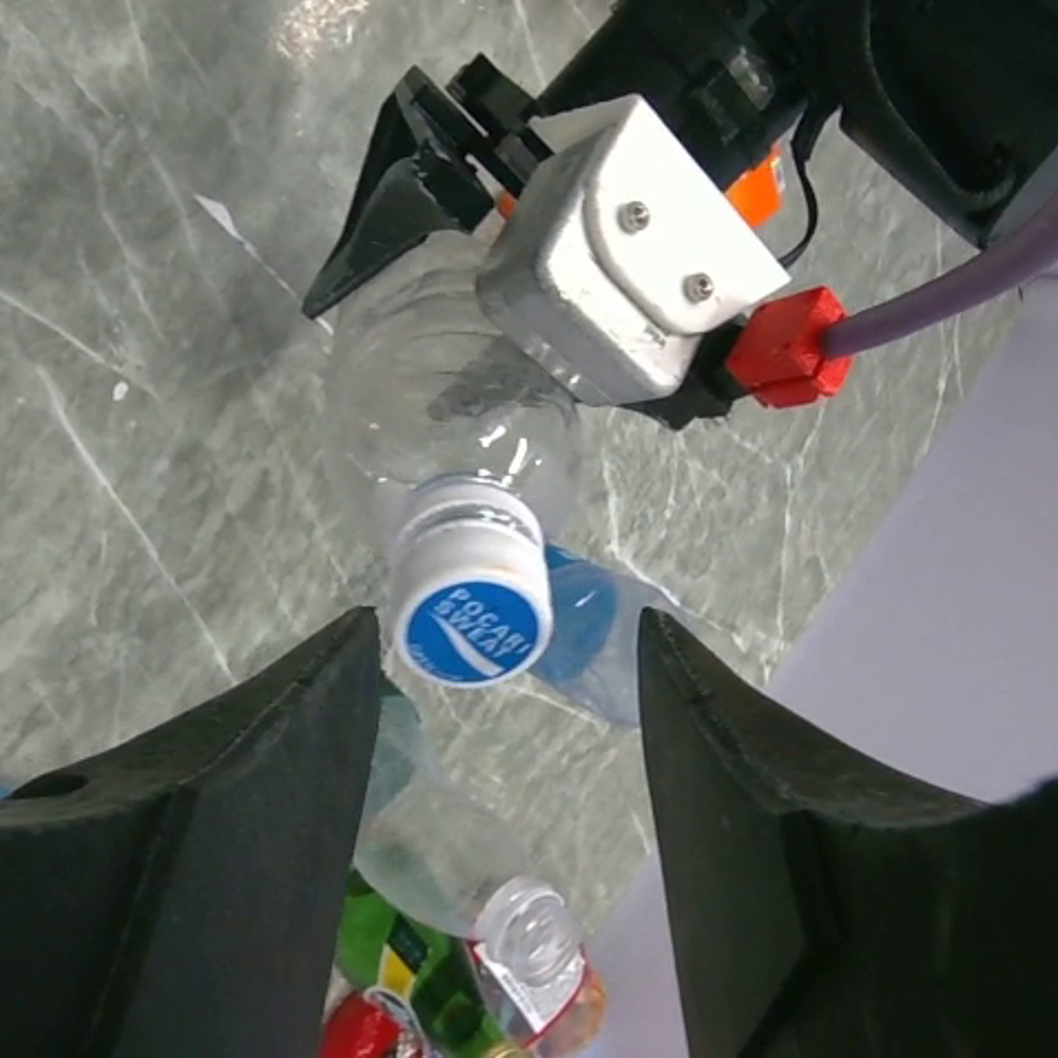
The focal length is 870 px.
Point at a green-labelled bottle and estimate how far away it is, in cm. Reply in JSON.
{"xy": [395, 959], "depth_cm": 42.7}
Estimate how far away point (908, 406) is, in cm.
76.8
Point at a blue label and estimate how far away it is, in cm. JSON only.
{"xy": [472, 631], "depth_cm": 15.8}
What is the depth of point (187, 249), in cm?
37.2
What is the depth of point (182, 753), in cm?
8.5
